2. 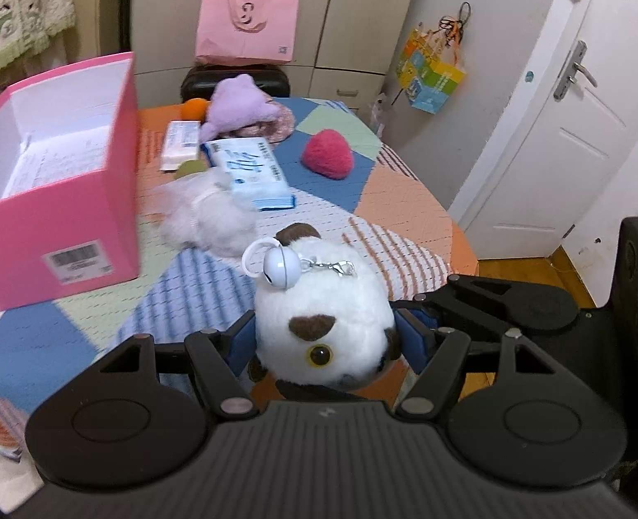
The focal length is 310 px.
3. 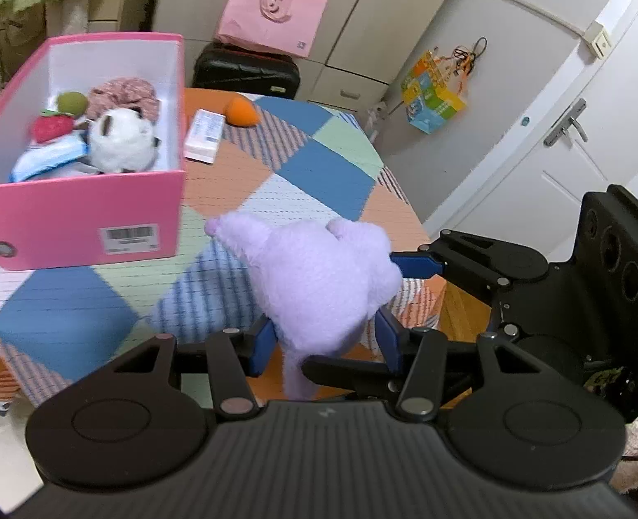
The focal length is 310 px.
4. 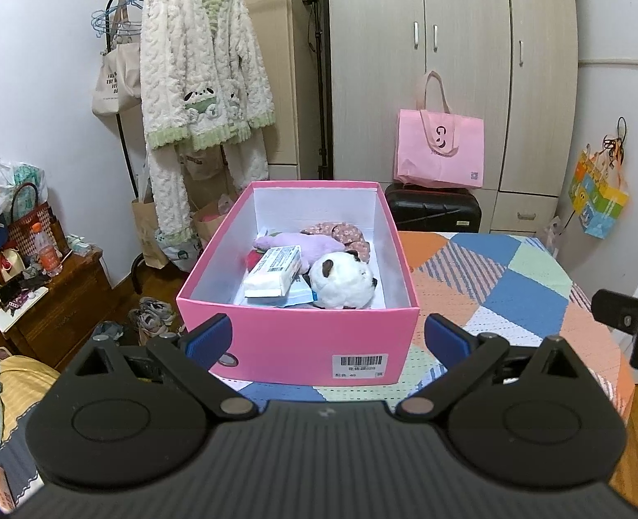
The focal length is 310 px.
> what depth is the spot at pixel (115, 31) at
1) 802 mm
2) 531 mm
1)
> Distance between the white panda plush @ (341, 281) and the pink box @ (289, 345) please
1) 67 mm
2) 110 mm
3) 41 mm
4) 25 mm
2)
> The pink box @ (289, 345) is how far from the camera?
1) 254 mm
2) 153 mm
1)
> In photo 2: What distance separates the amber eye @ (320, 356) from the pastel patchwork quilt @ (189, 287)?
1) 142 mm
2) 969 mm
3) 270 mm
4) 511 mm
1)
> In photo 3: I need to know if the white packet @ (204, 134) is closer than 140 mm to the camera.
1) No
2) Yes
1)
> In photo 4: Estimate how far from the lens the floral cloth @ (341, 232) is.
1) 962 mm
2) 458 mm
2)
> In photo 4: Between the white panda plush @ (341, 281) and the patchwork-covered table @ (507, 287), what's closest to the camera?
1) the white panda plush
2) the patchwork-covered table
1)
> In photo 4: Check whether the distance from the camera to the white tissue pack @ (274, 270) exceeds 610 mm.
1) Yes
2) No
2)
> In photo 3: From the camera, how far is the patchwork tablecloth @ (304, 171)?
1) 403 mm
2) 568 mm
1)
